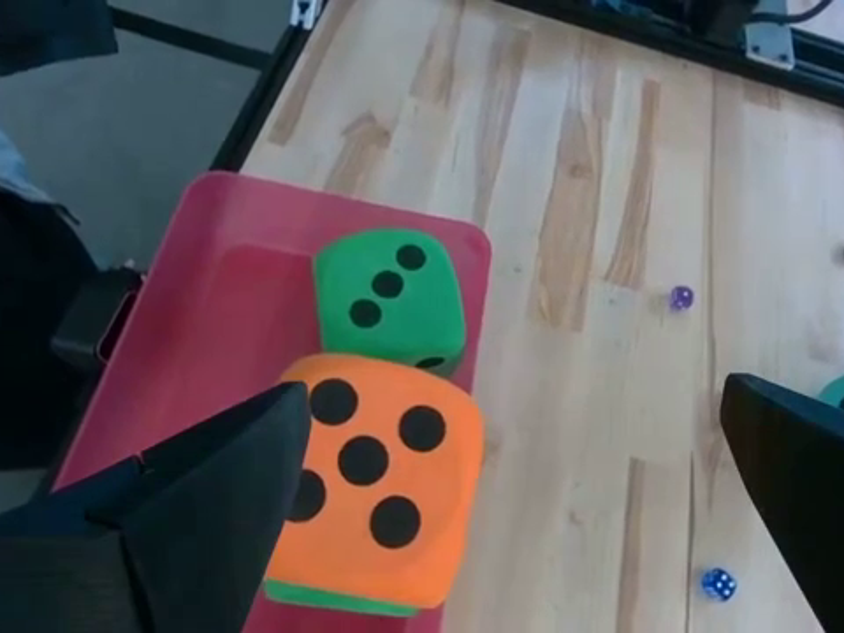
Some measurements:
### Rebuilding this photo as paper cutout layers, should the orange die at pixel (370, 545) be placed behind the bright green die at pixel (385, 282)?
no

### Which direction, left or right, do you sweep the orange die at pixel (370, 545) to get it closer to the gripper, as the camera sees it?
right

